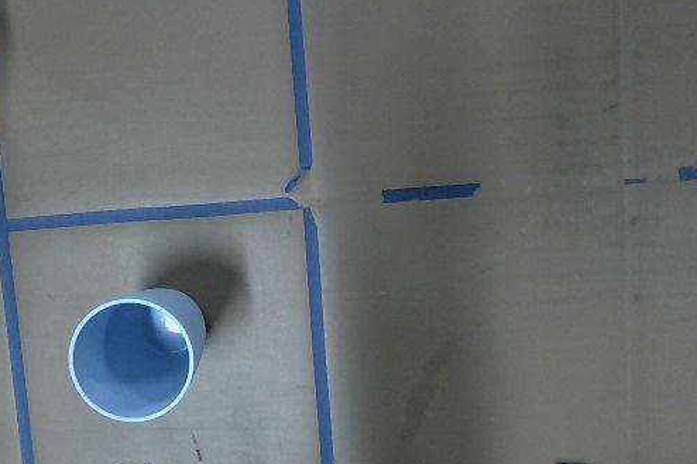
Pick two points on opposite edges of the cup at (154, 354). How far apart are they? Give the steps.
True size ≈ 8.2 cm
Endpoints: (69, 354), (201, 354)
Size in pixels = 201 - 69 = 132 px
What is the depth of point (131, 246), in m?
0.505
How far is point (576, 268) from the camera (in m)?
0.496
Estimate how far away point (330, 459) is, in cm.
51.6
